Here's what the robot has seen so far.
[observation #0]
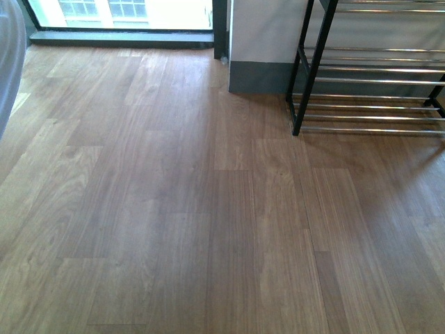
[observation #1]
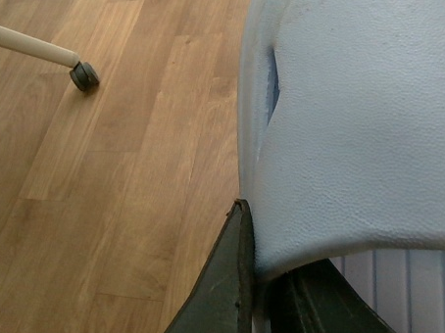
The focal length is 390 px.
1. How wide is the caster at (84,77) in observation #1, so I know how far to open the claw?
4.8 centimetres
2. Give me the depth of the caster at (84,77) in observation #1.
80.2 centimetres
